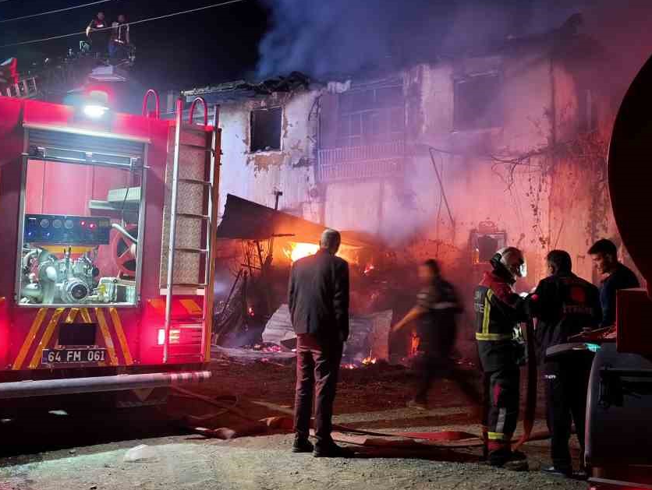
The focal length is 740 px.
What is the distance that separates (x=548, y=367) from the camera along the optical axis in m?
5.93

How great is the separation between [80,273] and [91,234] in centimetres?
57

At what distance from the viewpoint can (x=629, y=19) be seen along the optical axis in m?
18.6

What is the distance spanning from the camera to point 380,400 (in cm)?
1029

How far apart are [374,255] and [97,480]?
16546mm

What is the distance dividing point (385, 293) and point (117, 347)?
41.1 feet

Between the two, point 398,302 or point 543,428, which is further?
point 398,302

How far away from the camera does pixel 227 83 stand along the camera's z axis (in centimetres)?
2609

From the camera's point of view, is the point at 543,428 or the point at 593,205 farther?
the point at 593,205

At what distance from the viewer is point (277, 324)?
17.1m

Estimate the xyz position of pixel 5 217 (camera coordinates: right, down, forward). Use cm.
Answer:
(-276, -24, 640)

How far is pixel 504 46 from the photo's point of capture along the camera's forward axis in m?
20.3

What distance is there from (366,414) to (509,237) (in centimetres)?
1239

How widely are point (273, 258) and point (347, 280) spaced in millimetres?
13849

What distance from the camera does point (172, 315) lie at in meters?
7.16

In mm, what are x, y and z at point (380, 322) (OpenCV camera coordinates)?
(1227, 1734, 16617)

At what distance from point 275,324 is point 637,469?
45.6 feet

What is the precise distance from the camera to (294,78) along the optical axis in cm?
2512

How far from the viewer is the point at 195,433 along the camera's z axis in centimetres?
729

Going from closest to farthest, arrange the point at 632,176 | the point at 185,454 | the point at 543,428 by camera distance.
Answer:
the point at 632,176
the point at 185,454
the point at 543,428

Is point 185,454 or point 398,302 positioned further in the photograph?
point 398,302

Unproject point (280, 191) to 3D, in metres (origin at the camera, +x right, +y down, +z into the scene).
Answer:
(-1.58, -1.87, 25.67)

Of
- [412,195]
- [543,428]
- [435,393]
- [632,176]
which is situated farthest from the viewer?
[412,195]
